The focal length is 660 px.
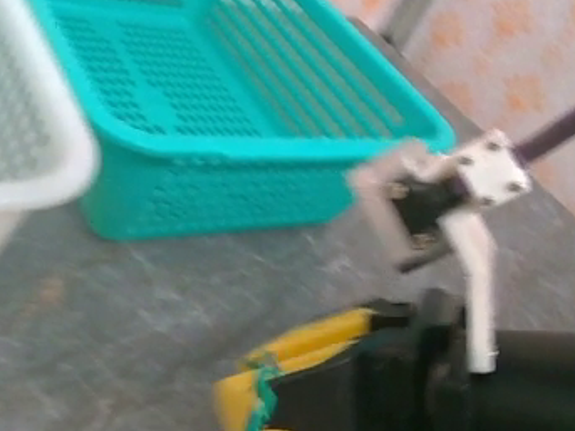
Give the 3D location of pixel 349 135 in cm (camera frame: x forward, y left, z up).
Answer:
(50.3, -4.6, 6.1)

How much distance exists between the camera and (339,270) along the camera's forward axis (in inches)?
18.34

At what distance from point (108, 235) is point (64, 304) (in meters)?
0.053

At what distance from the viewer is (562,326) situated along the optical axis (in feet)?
1.759

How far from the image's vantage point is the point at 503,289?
0.540m

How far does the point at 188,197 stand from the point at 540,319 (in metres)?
0.315

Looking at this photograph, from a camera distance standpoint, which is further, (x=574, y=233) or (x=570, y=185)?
(x=570, y=185)

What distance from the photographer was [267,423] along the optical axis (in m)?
0.227

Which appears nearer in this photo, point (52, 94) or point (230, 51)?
point (52, 94)

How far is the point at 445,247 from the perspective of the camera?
0.215 meters

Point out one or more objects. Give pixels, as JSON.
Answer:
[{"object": "green wire", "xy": [264, 406]}]

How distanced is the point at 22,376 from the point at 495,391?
212mm

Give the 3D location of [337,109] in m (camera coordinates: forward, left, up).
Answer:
(0.513, -0.038, 0.081)

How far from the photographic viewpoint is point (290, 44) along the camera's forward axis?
1.812 ft

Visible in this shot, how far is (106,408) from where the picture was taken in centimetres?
31.1

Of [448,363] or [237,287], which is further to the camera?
[237,287]

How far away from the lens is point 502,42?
2.754ft

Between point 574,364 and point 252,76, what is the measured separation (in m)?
0.422
